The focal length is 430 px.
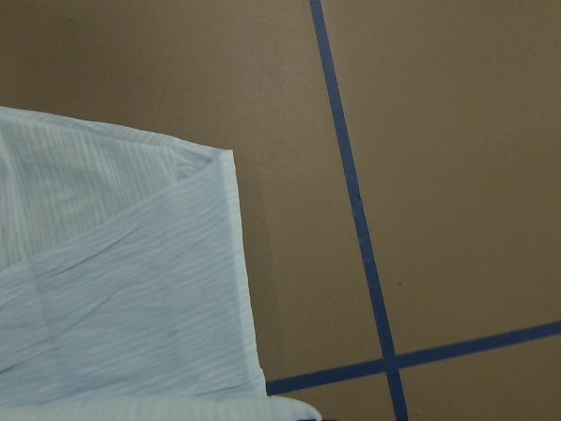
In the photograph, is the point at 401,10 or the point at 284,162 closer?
the point at 284,162

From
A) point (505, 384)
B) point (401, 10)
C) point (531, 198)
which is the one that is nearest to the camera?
point (505, 384)

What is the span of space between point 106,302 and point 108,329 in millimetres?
19

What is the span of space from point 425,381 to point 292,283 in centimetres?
12.4

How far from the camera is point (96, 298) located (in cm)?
31.7

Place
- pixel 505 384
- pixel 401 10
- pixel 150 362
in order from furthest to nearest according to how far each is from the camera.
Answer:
pixel 401 10, pixel 505 384, pixel 150 362

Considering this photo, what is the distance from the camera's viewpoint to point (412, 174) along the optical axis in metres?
0.365

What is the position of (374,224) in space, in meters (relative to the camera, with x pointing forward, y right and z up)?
(0.352, 0.076, -0.011)

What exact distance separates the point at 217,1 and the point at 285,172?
0.550 feet

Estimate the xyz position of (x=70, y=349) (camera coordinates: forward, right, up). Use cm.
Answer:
(30.8, -14.9, -9.8)

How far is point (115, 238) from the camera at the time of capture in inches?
12.91

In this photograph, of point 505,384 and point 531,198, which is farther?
point 531,198

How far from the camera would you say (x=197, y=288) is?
31.6 cm

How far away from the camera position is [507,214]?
364 mm

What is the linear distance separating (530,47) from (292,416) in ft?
1.297

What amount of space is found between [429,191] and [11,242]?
0.329m

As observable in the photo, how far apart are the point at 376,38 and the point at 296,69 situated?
81mm

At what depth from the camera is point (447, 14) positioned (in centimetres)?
40.3

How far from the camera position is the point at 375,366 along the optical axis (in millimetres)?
327

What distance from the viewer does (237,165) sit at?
13.85 inches

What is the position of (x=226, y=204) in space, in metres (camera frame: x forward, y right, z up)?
(0.331, -0.041, 0.005)

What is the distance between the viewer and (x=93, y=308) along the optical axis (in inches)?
12.40
